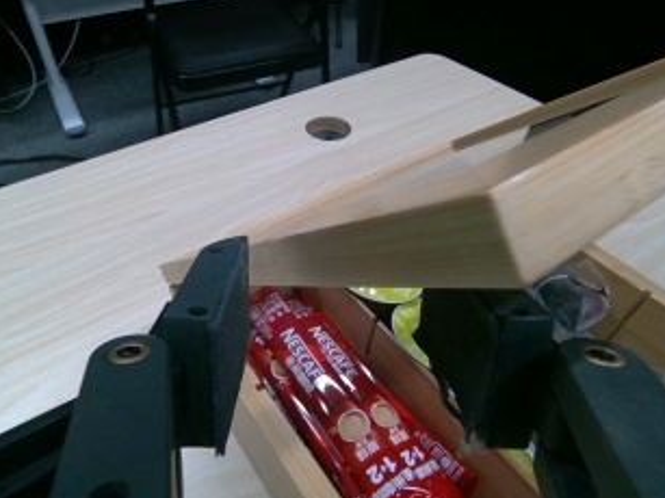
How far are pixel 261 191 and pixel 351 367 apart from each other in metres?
0.23

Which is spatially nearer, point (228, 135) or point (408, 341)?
point (408, 341)

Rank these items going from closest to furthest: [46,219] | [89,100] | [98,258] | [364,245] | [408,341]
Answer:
[364,245], [408,341], [98,258], [46,219], [89,100]

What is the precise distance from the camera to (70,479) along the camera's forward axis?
0.152 ft

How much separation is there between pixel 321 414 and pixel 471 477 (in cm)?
7.4

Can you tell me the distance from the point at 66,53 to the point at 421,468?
2.10 m

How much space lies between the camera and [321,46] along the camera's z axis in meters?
1.20

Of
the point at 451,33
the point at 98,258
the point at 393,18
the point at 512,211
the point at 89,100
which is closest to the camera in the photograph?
the point at 512,211

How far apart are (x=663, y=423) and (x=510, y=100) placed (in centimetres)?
58.5

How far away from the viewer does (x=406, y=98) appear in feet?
1.87

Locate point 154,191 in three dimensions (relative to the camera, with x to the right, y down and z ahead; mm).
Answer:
(-162, -52, 418)

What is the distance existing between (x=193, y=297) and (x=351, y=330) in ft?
0.64

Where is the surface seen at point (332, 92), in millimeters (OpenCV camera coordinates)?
(-1, -190, 573)

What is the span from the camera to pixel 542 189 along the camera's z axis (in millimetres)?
65

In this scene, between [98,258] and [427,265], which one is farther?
[98,258]

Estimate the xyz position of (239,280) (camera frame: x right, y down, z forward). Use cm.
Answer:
(-1.8, 0.6, 9.0)

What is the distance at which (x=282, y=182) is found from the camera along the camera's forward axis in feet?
1.44

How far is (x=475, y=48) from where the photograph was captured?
1298 millimetres

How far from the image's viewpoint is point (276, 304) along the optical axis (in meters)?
0.27

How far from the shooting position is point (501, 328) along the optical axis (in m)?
0.08

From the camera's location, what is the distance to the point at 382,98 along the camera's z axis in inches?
22.34

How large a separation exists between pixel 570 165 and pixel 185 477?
25.4 cm
